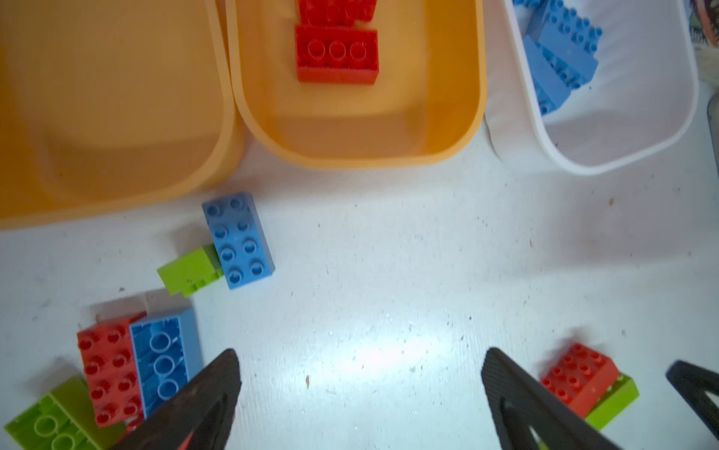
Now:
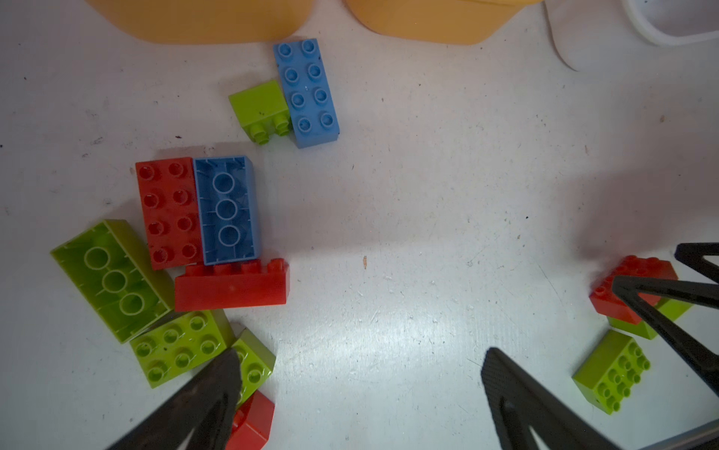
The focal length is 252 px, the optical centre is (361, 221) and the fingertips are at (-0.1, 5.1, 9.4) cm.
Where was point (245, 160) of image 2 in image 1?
[178, 320]
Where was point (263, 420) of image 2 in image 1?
out of view
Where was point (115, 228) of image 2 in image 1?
[61, 396]
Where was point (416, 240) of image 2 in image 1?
[358, 354]
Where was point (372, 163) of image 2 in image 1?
[310, 287]
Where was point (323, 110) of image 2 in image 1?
[254, 258]
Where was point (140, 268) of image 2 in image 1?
[84, 431]
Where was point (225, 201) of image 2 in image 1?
[162, 359]
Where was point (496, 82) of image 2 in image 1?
[434, 191]
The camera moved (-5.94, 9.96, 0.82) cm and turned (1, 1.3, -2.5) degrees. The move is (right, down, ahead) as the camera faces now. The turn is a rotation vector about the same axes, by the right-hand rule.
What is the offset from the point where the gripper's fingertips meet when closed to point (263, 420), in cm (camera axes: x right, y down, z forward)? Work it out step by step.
Same point in image 1: out of view, so can't triangulate
Depth: about 16.9 cm
Right of the camera: about -6.6 cm
Down from the camera: about 12.5 cm
Offset = (right, down, depth) - fingertips = (-6.6, 12.5, 16.9) - (-0.1, 5.1, 9.4) = (-6.5, 7.4, 7.5) cm
Is that point where the fingertips would close? no
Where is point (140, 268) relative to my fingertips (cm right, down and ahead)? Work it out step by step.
Same point in image 1: (84, 431)
Lens distortion: small
Corrected for the turn = (84, 431) rotated by (-1, -1.3, 2.5) degrees = (57, 431)
Disparity in y = 431 - 268 = 163 px
Pixels from centre = 431 - 221 = 210 px
Depth = (focal length * move down - pixels from centre * move ahead) / disparity = (252 * 9.96 - 210 * 0.82) / 163 = (2509.92 - 172.2) / 163 = 2337.72 / 163 = 14.3 cm
Right of the camera: about -12.6 cm
Down from the camera: about 2.5 cm
Offset = (right, down, depth) - fingertips = (-12.6, 2.5, 14.3) - (-0.1, 5.1, 9.4) = (-12.5, -2.6, 4.9) cm
Is that point where the fingertips would close? no
